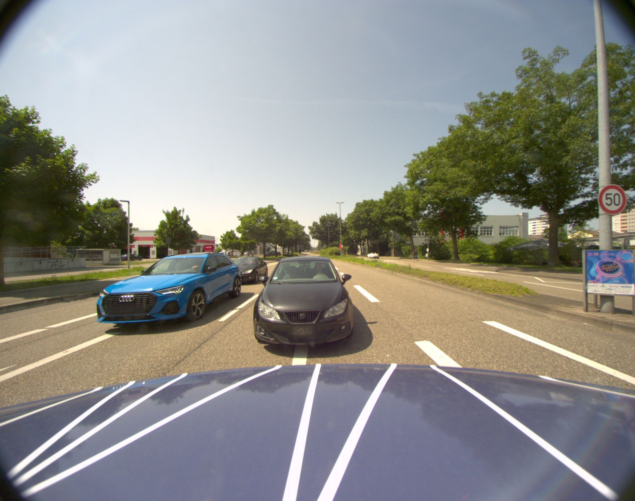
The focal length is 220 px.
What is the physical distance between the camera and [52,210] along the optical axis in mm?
11357

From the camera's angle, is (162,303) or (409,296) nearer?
(162,303)

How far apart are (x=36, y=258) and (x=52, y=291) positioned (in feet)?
49.6

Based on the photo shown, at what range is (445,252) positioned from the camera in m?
40.7

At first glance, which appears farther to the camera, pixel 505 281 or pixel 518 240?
pixel 518 240

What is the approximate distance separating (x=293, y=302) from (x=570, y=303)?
856 centimetres

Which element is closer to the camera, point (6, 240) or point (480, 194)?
point (6, 240)

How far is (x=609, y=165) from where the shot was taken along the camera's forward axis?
11912mm

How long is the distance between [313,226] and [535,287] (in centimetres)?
7035

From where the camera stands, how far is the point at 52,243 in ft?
35.3

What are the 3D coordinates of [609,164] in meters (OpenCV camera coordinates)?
(15.42, -4.71, 11.83)

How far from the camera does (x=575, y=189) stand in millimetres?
14268

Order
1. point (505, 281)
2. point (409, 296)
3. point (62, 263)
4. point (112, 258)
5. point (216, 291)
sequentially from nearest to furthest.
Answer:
point (216, 291) → point (409, 296) → point (505, 281) → point (62, 263) → point (112, 258)

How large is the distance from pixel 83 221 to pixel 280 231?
29104mm

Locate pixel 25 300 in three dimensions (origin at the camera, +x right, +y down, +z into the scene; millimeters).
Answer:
(-10713, 1723, 8135)

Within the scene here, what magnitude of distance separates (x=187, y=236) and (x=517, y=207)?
4308 centimetres

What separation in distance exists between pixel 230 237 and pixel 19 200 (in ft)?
159

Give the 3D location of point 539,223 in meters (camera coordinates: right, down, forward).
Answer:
(17.87, -2.35, 18.03)

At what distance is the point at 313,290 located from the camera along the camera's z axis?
410cm

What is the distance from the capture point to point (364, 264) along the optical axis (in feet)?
71.0

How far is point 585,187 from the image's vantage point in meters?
14.1

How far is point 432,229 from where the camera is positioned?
3306 centimetres

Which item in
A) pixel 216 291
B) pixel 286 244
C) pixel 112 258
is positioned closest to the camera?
pixel 216 291
